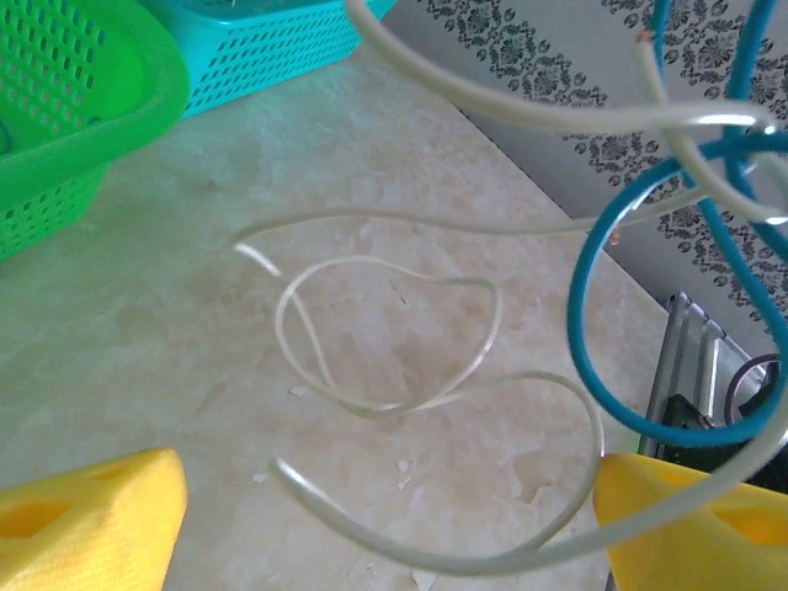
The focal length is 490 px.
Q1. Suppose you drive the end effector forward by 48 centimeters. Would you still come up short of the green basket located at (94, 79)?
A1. No

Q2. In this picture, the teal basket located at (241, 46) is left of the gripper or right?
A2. Left

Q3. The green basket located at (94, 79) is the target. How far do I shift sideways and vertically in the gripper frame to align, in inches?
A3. Left by 5.8 inches; up by 2.6 inches

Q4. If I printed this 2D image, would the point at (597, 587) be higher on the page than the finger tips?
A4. No

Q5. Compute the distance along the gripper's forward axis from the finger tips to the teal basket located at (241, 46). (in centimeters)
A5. Around 26.9 centimeters

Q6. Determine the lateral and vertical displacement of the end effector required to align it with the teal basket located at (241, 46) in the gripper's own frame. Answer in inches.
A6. Left by 3.7 inches; up by 3.2 inches

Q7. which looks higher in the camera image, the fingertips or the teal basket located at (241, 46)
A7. The teal basket located at (241, 46)

